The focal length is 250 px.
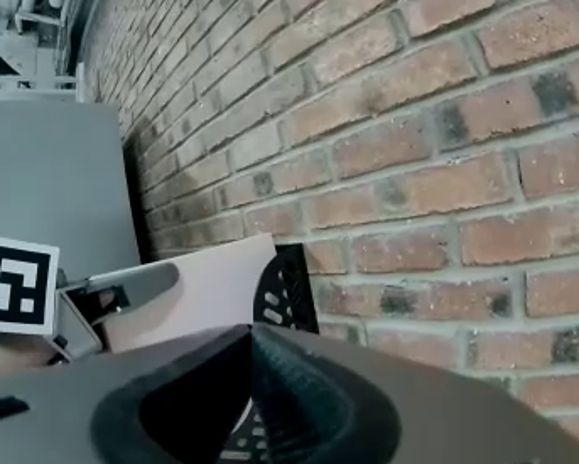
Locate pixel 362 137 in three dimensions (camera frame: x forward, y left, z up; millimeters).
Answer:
(276, -84, 105)

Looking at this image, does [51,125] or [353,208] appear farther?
[51,125]

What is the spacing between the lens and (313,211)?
0.34 meters

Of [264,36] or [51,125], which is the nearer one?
[264,36]

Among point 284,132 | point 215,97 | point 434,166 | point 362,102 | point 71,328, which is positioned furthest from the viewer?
point 215,97

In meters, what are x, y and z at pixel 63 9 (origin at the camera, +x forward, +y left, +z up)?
(0.752, 1.227, 1.231)

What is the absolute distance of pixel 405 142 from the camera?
24.9cm

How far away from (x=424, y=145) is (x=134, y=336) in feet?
1.12

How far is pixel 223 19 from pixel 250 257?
1.368 ft

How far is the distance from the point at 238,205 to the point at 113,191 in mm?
392

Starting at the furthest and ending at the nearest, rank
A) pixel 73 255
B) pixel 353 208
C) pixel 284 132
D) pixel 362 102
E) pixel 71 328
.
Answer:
pixel 73 255 → pixel 284 132 → pixel 353 208 → pixel 362 102 → pixel 71 328

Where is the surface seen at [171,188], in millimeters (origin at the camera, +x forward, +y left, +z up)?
(565, 285, 104)

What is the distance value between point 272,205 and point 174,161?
0.31 meters

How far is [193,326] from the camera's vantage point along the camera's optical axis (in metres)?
0.25

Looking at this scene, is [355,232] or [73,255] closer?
[355,232]

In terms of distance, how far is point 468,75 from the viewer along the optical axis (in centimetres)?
19.5

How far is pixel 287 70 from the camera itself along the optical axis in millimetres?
309

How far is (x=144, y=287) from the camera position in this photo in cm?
21.0

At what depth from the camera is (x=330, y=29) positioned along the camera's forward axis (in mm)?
259

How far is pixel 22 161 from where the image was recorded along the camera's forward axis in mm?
377

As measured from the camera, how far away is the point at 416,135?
0.791 feet

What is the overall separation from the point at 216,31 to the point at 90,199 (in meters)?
0.49

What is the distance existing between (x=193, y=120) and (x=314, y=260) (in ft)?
1.20
